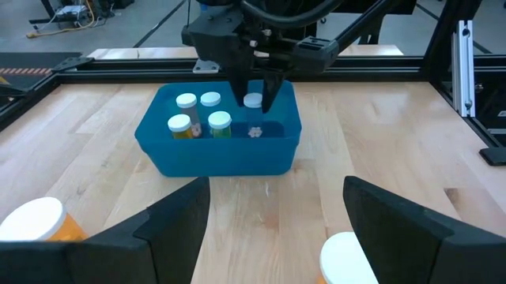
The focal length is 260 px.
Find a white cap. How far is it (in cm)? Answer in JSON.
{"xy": [220, 119], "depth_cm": 29.9}
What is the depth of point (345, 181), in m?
0.107
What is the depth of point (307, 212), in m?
0.273
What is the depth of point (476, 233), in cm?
6.0
